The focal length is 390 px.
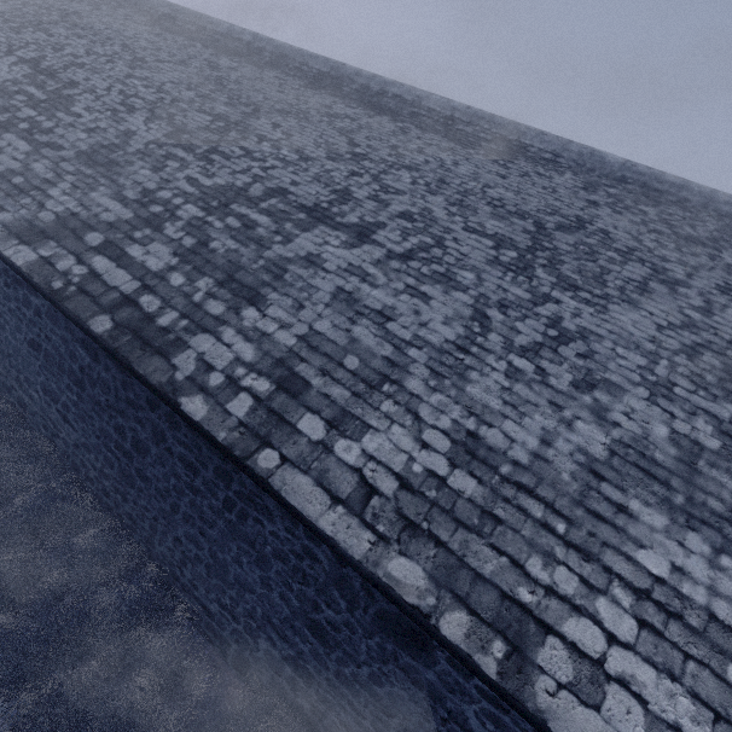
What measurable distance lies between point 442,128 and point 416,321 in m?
6.11

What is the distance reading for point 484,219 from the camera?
22.7 feet

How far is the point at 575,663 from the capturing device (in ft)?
10.9

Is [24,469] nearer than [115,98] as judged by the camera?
Yes

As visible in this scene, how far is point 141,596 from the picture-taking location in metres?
5.06

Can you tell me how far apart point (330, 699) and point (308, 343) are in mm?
4210

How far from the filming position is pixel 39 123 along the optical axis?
27.9ft

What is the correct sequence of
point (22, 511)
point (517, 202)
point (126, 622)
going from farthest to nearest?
point (517, 202) → point (22, 511) → point (126, 622)

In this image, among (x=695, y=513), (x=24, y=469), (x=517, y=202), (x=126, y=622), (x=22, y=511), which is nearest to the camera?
(x=695, y=513)

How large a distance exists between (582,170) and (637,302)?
3825 mm

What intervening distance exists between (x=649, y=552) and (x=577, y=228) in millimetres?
5301

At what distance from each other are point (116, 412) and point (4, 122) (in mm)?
7738

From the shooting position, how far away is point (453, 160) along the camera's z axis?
8156 mm

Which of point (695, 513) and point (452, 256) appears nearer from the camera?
point (695, 513)

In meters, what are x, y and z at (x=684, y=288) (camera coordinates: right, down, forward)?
(4.93, -1.20, 5.94)

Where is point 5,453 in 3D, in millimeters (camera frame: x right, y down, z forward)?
(-5574, 1361, 6029)

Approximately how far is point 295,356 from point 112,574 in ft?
12.2

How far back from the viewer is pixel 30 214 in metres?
6.72

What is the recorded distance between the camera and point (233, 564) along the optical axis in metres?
4.81

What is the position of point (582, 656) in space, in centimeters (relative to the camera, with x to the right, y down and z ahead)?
(192, 257, 334)

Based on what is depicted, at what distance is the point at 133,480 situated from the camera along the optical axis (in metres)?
5.56

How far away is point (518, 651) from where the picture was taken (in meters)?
3.35

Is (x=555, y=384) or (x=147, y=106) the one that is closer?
(x=555, y=384)
